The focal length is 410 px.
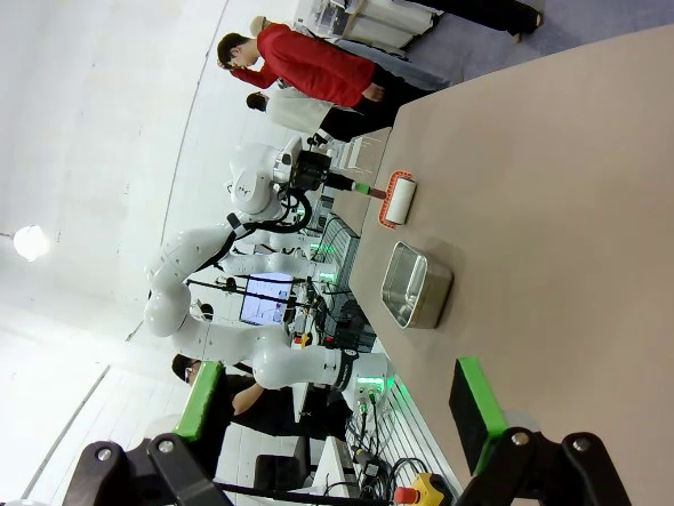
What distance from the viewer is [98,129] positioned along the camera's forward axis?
3893mm

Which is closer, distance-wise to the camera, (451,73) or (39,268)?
(451,73)

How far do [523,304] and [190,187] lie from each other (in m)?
4.342

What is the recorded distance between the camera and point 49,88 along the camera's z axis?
3590mm

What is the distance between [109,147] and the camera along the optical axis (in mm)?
3982

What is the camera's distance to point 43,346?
335.2 cm

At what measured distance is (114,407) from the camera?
304.6 centimetres

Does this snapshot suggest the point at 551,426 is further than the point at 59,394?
No

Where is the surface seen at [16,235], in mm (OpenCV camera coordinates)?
(-2718, -161, 2760)

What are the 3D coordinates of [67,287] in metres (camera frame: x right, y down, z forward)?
(-3.289, 0.399, 4.303)

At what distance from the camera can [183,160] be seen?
4212 mm

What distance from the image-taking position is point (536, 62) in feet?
1.751

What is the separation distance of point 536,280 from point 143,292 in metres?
4.825

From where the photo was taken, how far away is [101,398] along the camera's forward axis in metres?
3.087

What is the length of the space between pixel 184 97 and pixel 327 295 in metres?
2.977

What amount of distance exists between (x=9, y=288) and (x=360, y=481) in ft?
16.363

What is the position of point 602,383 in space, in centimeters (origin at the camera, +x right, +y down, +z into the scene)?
(24.5, 12.0, 31.4)

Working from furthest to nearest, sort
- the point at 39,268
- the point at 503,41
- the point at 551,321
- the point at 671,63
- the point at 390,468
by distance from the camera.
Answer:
the point at 39,268
the point at 503,41
the point at 390,468
the point at 551,321
the point at 671,63

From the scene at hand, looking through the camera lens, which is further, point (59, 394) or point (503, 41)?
point (59, 394)

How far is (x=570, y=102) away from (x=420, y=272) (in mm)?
381

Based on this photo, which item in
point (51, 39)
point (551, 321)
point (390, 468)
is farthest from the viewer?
point (51, 39)

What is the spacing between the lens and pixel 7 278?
160.50 inches

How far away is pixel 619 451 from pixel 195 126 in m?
4.511
